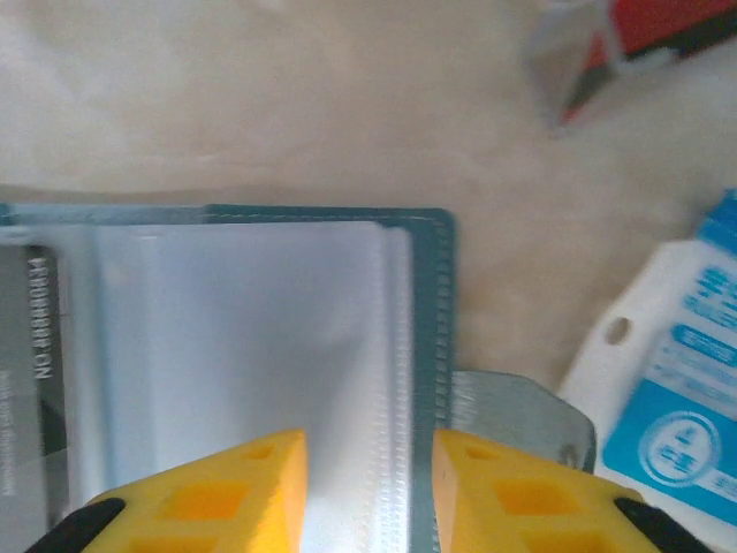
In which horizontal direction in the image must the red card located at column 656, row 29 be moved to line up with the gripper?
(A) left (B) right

A

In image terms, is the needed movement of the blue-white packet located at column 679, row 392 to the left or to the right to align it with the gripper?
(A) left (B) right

A

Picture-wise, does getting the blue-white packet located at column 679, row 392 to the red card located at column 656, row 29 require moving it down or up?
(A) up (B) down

A

